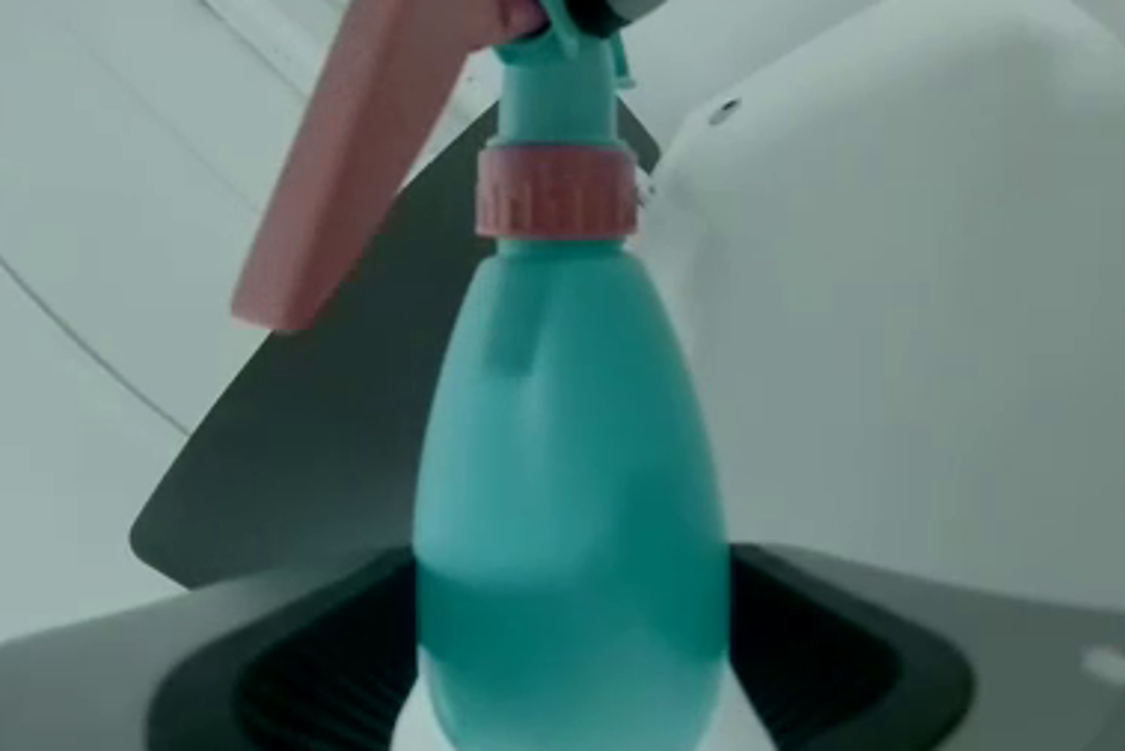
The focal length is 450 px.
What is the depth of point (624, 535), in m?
0.065
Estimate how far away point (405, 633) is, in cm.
7.0
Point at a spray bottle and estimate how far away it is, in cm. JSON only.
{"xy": [574, 547], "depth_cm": 6.4}
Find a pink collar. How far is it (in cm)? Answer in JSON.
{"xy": [556, 194], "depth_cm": 6.6}
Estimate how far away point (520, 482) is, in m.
0.067
